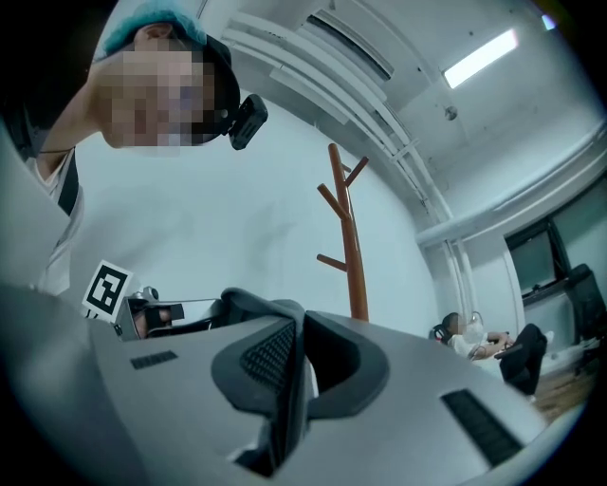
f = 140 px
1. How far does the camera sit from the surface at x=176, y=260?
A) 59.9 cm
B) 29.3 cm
B
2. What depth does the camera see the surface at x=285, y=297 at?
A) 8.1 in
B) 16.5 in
B
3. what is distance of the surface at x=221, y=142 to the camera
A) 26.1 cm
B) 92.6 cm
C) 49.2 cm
C
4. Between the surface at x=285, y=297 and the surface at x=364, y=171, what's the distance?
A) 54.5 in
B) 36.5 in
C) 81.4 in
A
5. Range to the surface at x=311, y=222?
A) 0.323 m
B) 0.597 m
B
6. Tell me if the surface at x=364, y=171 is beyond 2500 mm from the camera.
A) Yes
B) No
B
